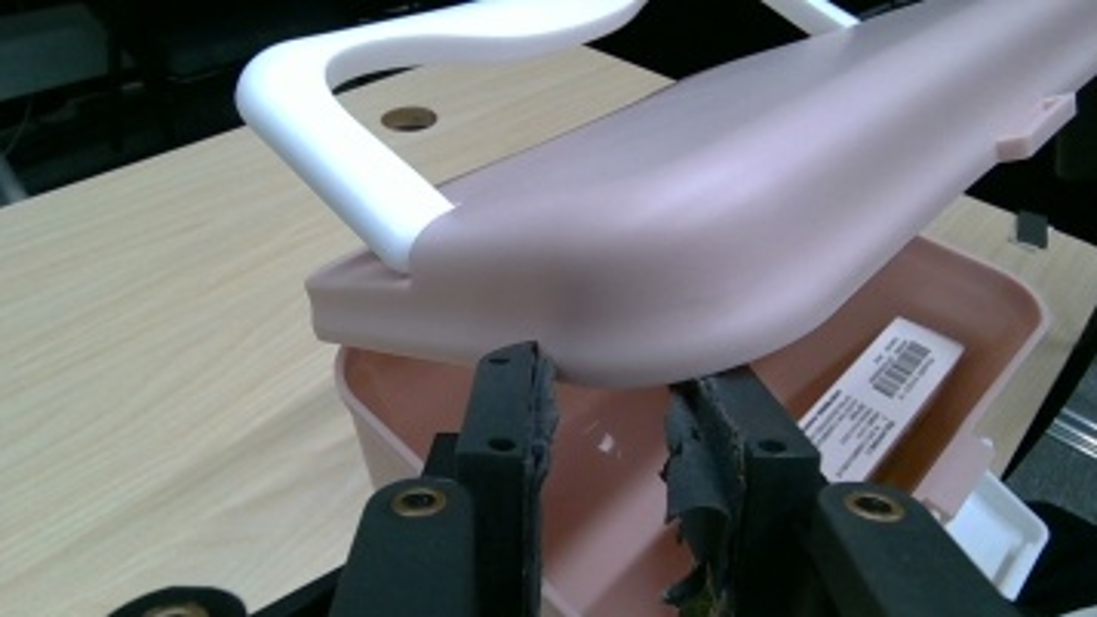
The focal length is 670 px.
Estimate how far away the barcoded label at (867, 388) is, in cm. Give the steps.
Real size ~ 2.8 cm
Edges: (846, 371), (907, 422)
Apparent size = sqrt((907 - 846)**2 + (422 - 371)**2) = 80 px
Depth = focal length * real size / apparent size = 670 * 2.8 / 80 = 23.4 cm
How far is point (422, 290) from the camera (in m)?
0.139
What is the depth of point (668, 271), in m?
0.089
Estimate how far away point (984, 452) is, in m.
0.188
